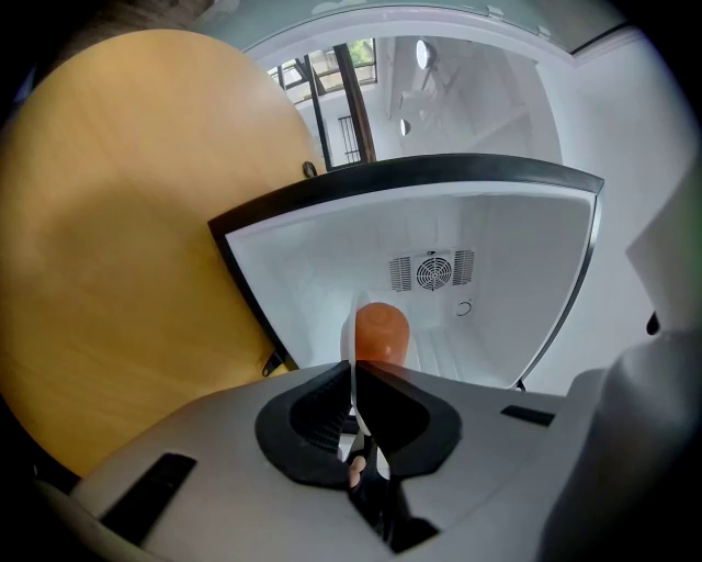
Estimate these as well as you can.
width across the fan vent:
8.0 centimeters
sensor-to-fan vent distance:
34.9 centimeters
